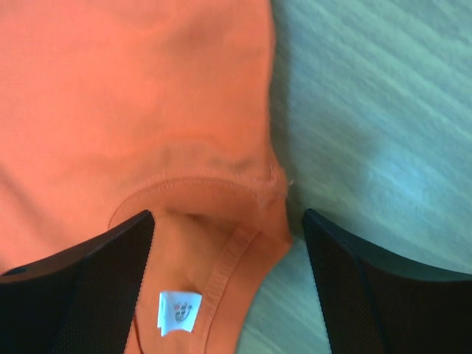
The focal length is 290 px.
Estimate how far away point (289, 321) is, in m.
0.168
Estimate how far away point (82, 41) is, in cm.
16.5
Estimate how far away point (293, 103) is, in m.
0.143
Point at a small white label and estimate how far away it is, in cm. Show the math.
Position in the image: (180, 312)
Edge pixels: (158, 313), (197, 315)
Span in the image = sqrt((197 - 158)^2 + (315 - 313)^2) = 39 px
True span: about 2.4 cm
Depth = focal length * true span / span in the image = 290 * 2.4 / 39 = 17.8 cm
